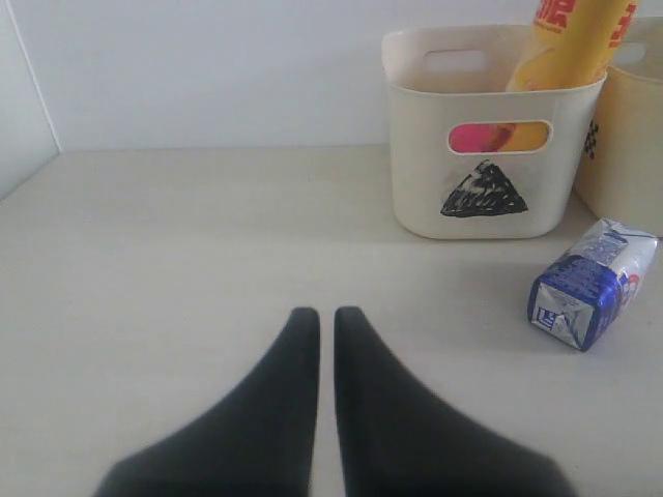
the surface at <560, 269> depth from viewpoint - 35.6 centimeters.
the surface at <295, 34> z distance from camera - 61.7 centimeters.
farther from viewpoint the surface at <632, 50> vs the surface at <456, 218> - The surface at <632, 50>.
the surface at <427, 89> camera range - 63.4 centimeters.
